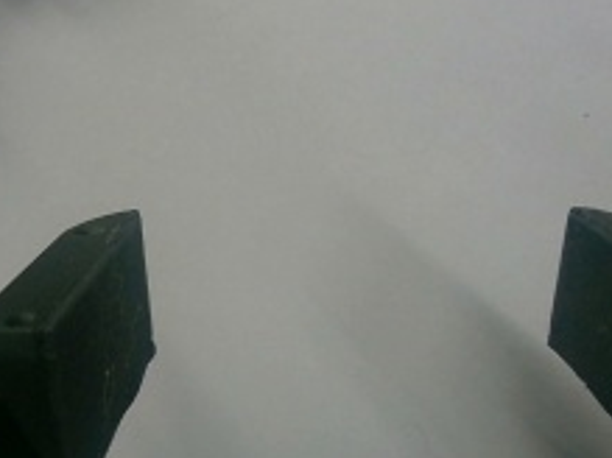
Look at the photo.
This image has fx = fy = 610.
Q1. What's the length of the vector from the spot at [107, 249] to the spot at [96, 397] in inches? Digits only.
A1. 0.8

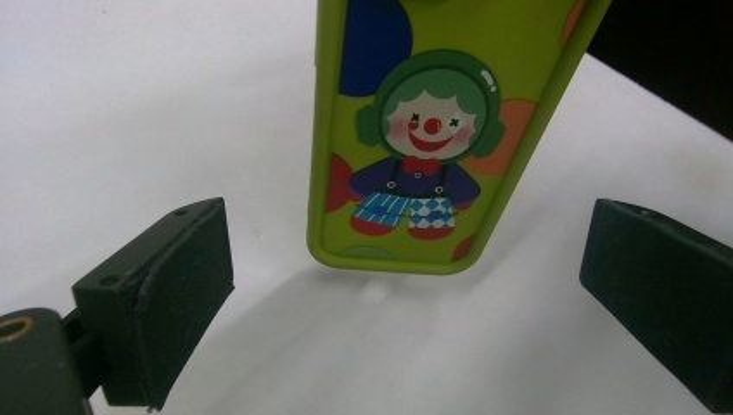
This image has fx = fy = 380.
Q2. What's the length of the vector from the spot at [614, 149] to the spot at [282, 125] in inches? Digits only.
A2. 10.6

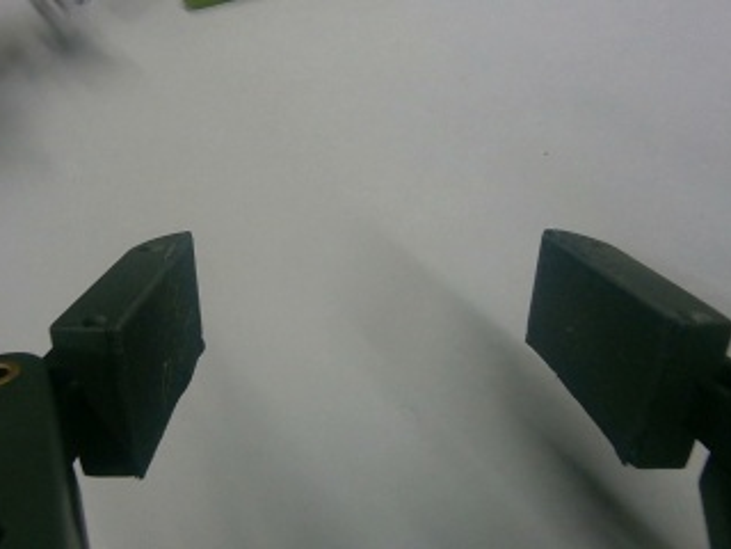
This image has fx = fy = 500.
Q3. What's the length of the vector from the spot at [611, 168] to the spot at [336, 289] in inches? Digits only.
A3. 3.5

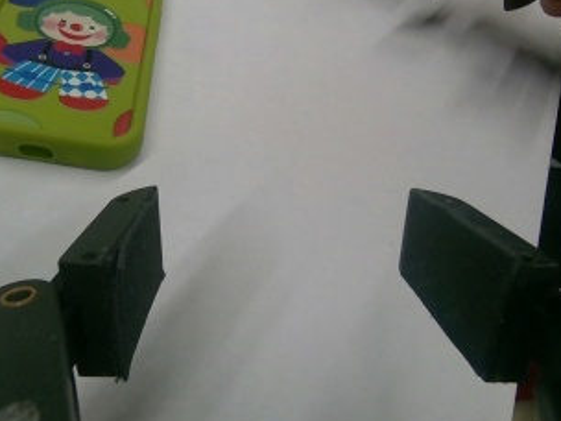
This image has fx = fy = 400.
Q4. What's the length of the vector from the spot at [139, 403] to the spot at [21, 235] in inches? Digits only.
A4. 2.8

